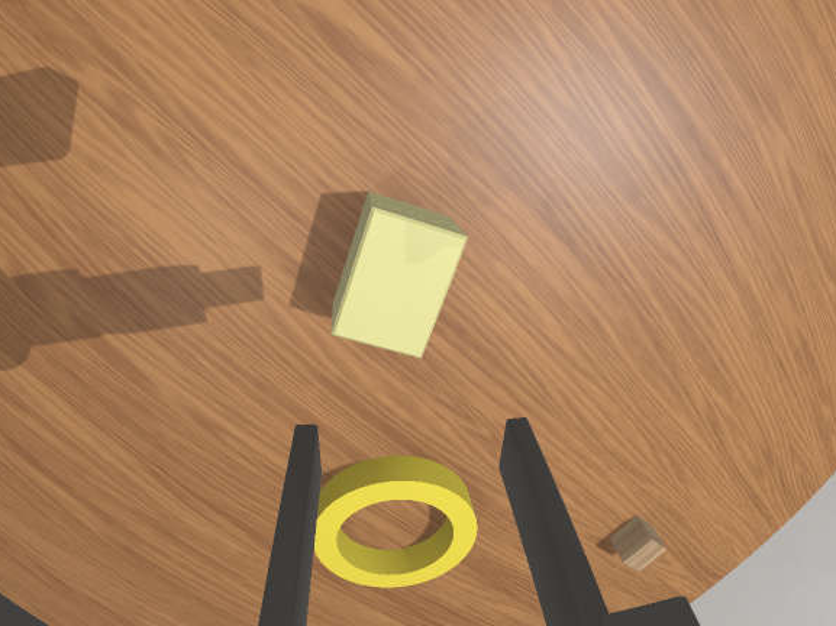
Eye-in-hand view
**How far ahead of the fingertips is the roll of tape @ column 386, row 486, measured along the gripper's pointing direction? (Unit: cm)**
approx. 12.0 cm

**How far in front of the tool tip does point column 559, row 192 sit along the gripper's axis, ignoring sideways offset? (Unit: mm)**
approx. 152 mm

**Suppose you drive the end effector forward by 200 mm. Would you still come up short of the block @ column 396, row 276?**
no

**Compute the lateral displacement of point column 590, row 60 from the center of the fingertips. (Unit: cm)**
10.4 cm to the right

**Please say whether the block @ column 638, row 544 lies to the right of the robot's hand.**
yes

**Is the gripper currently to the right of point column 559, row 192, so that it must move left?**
no

